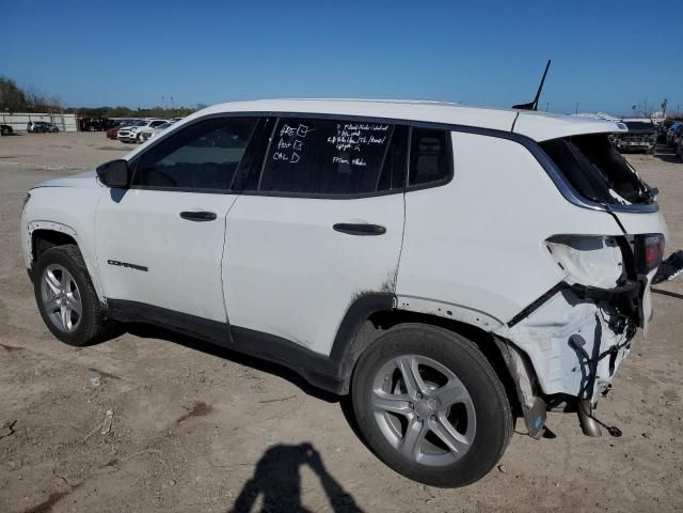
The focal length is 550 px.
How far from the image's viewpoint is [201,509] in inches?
104

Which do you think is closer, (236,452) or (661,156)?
(236,452)

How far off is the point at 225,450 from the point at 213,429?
0.24 meters

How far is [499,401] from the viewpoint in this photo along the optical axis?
8.32 ft

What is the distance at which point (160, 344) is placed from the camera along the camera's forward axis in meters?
4.50

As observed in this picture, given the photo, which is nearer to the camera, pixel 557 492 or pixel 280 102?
pixel 557 492

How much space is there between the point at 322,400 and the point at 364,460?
70 centimetres

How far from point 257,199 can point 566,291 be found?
67.8 inches

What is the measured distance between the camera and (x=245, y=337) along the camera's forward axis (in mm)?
3307

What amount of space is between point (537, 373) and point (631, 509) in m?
0.92

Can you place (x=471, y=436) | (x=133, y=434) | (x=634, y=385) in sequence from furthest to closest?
(x=634, y=385), (x=133, y=434), (x=471, y=436)

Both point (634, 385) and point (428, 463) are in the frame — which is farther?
point (634, 385)

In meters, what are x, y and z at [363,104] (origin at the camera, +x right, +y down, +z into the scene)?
(0.12, -0.86, 3.08)

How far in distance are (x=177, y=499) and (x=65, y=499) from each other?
544 mm

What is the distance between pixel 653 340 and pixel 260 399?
3.36 meters

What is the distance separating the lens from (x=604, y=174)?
2.73 metres

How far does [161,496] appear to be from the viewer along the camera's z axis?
273 centimetres

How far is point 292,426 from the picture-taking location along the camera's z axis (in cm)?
335

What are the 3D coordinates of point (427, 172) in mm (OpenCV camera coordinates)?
(427, -416, 2717)

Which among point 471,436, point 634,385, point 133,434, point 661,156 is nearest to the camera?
point 471,436

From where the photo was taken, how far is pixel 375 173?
2848 millimetres

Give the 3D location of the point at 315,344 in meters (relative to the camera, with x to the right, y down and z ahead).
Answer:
(-0.15, 0.49, 3.04)

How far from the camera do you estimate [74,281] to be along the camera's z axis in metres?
4.16
